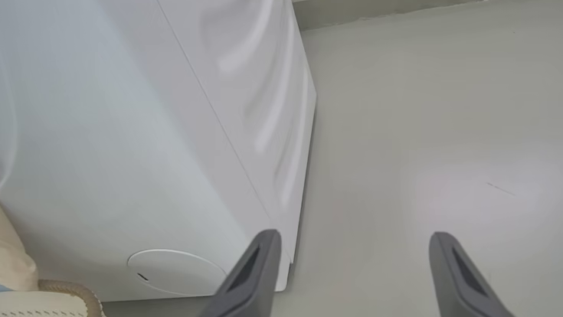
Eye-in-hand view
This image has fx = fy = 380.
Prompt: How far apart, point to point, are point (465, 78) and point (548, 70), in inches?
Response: ~5.5in

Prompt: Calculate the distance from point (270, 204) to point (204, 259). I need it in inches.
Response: The distance is about 3.4in.

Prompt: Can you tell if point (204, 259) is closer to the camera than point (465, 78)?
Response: yes

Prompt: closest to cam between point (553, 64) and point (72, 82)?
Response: It's point (72, 82).

